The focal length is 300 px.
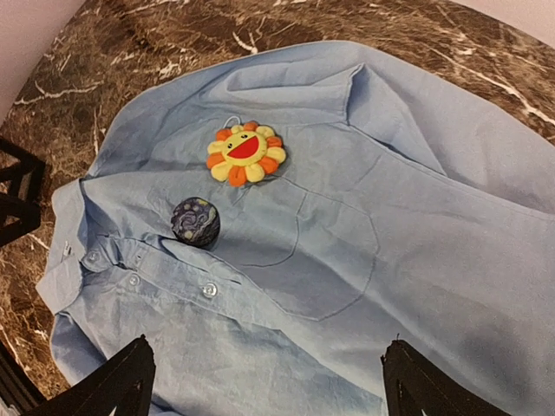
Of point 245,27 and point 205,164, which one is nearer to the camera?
point 205,164

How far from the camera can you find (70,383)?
0.651ft

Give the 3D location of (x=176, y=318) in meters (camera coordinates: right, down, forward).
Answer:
(-0.077, 0.091, 0.227)

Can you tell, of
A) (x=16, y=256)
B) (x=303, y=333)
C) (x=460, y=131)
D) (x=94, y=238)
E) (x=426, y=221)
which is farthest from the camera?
(x=16, y=256)

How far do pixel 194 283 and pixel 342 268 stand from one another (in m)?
0.118

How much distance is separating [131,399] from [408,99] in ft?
0.996

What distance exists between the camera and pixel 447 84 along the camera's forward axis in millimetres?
242

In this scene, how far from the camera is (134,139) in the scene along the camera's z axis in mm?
283

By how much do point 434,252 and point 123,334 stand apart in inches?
10.22

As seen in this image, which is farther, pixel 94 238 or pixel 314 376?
pixel 94 238

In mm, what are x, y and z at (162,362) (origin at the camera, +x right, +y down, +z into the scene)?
(-86, 123, 205)

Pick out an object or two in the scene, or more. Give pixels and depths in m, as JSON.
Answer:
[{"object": "pocket", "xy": [329, 251], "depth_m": 0.213}, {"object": "brooch", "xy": [244, 153], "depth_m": 0.254}, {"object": "button placket", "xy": [184, 279], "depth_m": 0.233}]

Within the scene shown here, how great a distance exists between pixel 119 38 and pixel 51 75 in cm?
16.5

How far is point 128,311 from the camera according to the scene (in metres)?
0.239

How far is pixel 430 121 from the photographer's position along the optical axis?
9.67 inches

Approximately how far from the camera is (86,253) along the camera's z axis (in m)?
0.247

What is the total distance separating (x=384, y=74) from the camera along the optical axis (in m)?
0.261

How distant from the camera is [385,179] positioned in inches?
8.33
